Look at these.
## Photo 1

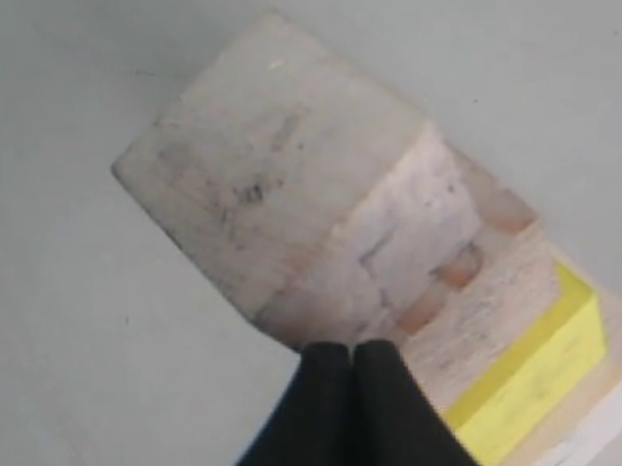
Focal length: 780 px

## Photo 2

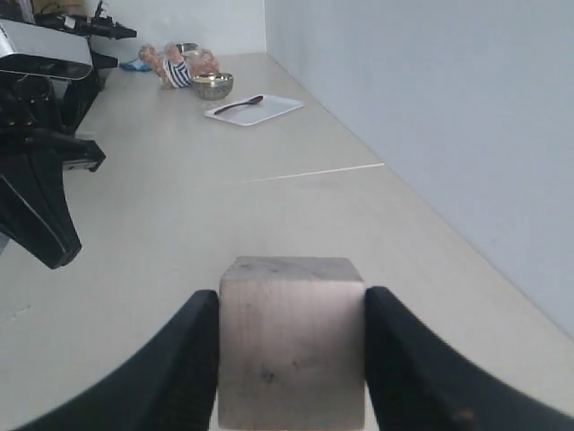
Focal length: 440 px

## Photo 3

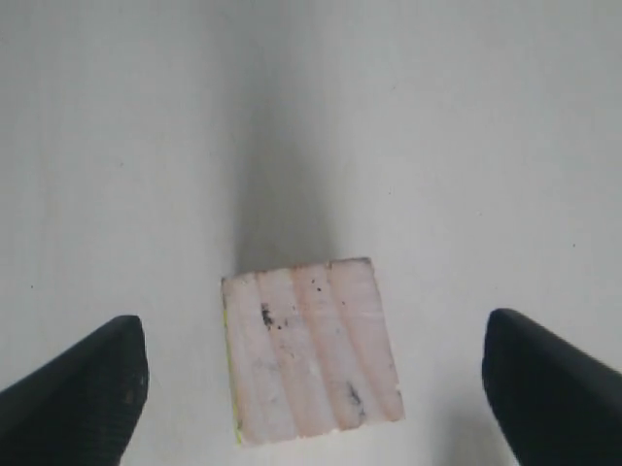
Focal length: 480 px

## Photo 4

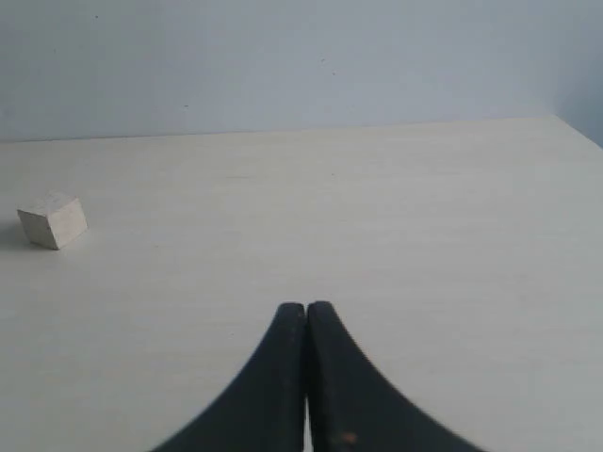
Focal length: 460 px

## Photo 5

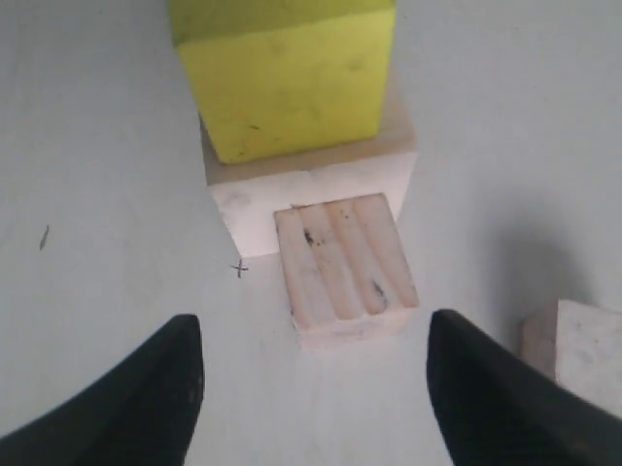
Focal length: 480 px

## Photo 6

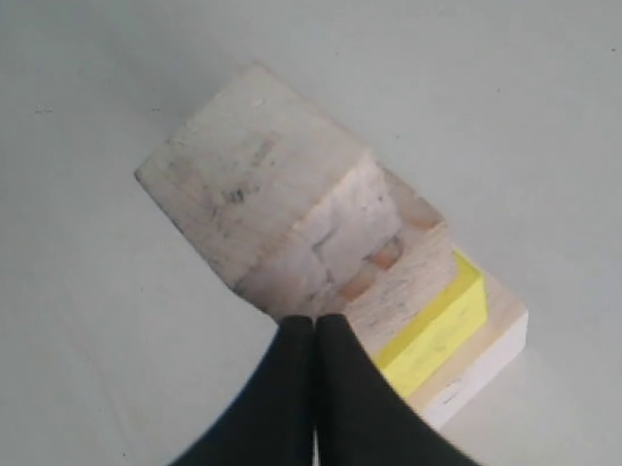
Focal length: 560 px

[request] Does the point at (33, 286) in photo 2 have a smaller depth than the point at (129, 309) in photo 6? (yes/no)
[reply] no
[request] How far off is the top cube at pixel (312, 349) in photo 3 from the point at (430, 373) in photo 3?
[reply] 8.3 inches
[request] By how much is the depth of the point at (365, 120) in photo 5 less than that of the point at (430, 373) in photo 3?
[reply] 6.3 inches
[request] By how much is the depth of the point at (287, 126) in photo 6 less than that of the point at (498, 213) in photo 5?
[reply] 5.2 inches
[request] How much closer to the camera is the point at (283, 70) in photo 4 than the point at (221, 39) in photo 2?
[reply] 43.4 inches
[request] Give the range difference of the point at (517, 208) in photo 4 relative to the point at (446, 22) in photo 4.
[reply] -4.6 inches
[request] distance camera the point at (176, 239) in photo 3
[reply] 13.7 inches
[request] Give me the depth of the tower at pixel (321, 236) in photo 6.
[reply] 4.6 inches
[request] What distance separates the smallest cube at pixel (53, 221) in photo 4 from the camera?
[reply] 17.2 inches
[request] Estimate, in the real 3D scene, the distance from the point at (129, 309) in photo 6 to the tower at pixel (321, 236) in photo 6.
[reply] 11.8 inches
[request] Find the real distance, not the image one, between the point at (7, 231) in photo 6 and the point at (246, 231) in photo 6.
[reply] 15.9 inches
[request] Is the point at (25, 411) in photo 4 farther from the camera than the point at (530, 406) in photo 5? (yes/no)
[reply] yes
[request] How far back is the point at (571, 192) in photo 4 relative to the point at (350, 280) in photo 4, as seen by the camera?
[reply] 4.7 inches
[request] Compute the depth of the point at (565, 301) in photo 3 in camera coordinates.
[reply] 13.6 inches
